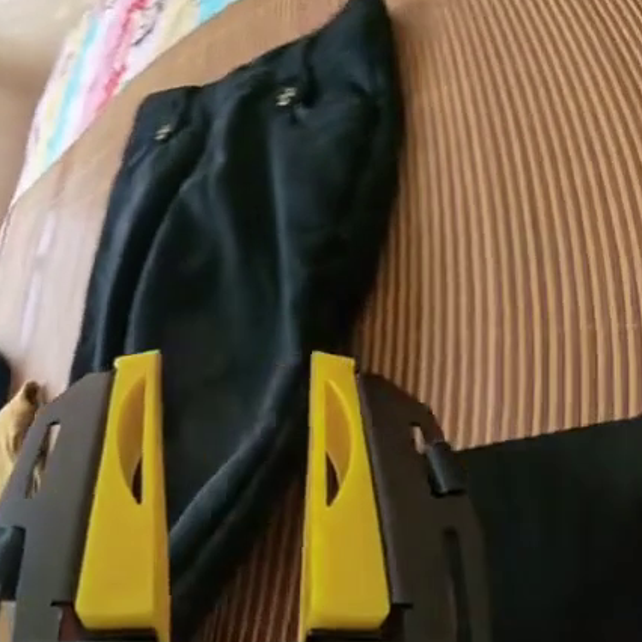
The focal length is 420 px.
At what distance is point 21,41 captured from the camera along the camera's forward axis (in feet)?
3.98

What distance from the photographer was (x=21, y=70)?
1.34 meters

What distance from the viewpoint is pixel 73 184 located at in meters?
0.68

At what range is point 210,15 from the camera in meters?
0.52

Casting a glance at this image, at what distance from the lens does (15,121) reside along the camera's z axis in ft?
4.62

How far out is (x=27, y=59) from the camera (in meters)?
1.30
